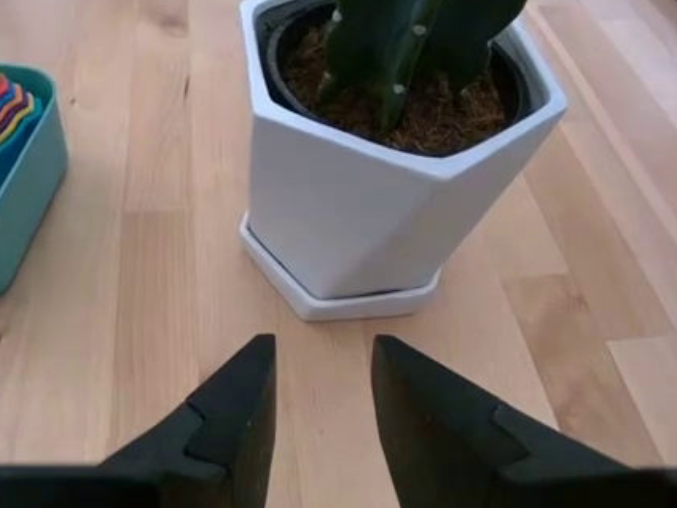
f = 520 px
How far is the cactus beyond where the jaws currently end, along the gripper axis?
A. 7 inches
B. 4 inches
B.
Figure out whether the cactus lies left or right of the hand.
A. right
B. left
A.
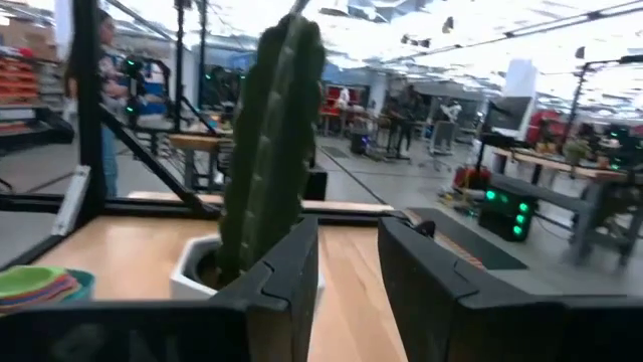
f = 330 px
How far is the cactus at [279, 102] beyond where the jaws currently end, along the gripper axis?
A. 12 inches
B. 3 inches
C. 1 inch
D. 6 inches
D.
Figure out whether the cactus at [279, 102] lies left or right of the hand.
A. right
B. left
B.
